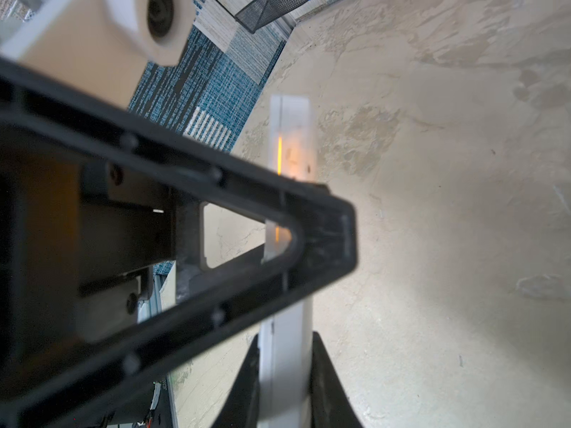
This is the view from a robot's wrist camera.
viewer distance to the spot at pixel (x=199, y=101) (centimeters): 60.5
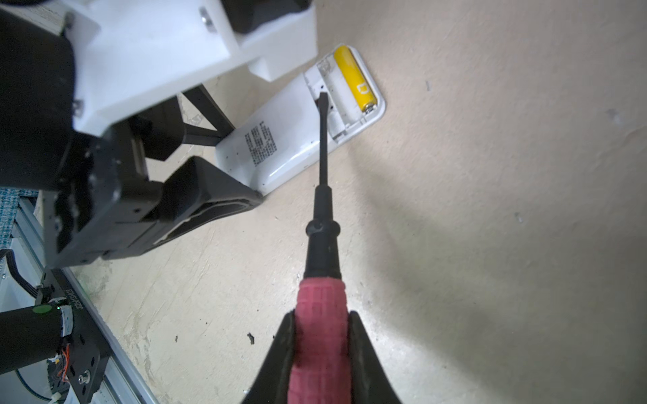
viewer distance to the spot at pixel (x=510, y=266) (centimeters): 10.9
